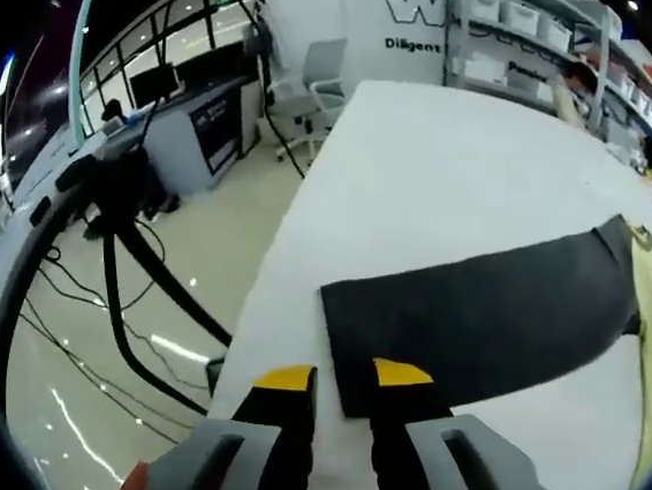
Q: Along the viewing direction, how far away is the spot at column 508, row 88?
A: 48.6 inches, roughly.
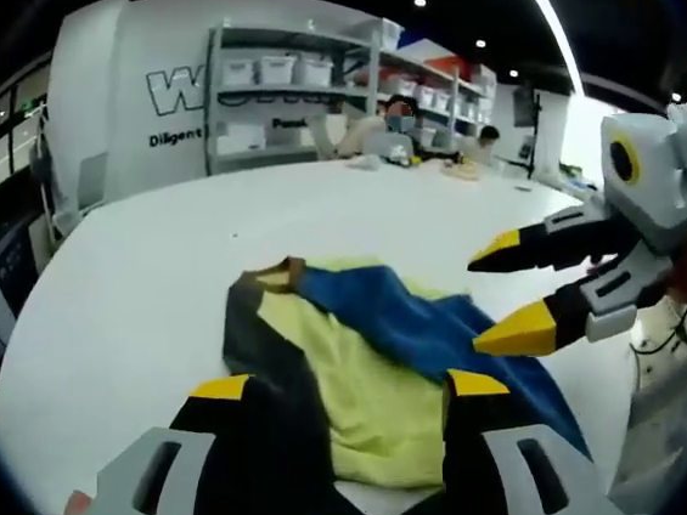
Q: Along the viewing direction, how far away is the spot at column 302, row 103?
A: 95.6 inches, roughly.
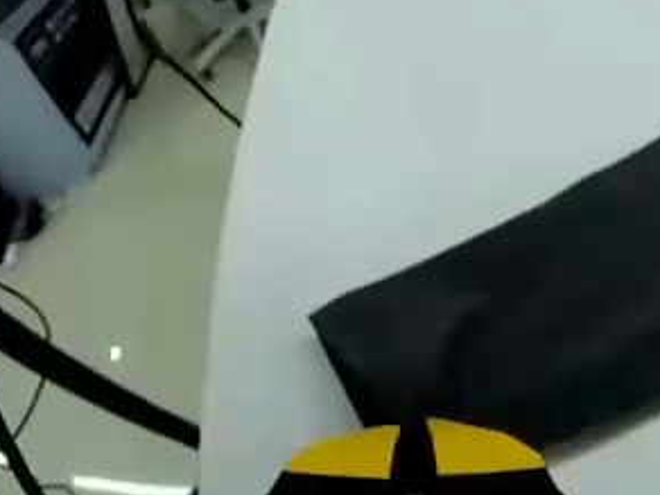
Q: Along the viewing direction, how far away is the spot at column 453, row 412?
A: 5.0 inches, roughly.
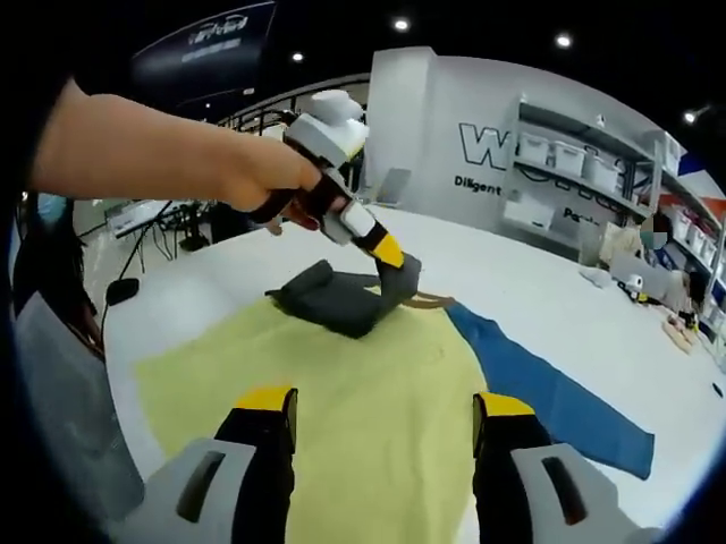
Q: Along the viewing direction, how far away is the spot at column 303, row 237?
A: 25.3 inches, roughly.
